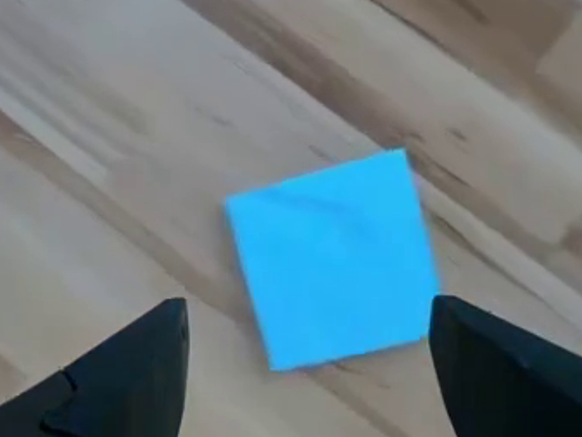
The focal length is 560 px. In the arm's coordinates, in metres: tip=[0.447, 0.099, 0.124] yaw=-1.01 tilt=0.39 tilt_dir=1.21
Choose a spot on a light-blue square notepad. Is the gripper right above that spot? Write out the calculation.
Light-blue square notepad: pixel (328, 228)
Where the gripper would land: (361, 254)
Offset right in the picture ≈ -0.013 m
Offset up in the picture ≈ 0.009 m
Picture right, in the arm's axes = (cos(yaw), sin(yaw)) = (cos(-1.01), sin(-1.01)) = (0.532, -0.847)
Picture up, in the arm's axes = (-sin(yaw), cos(yaw)) = (0.847, 0.532)
Move = offset right × picture right + offset up × picture up = -0.013 × (0.532, -0.847) + 0.009 × (0.847, 0.532) = (0.001, 0.016) m
Goal = tip + move = (0.447, 0.099) + (0.001, 0.016) = (0.448, 0.115) m
Distance to move = √(0.001² + 0.016²) = 0.016 m
Lined up (within 0.02 m)? 0.016 < 0.02, so yes
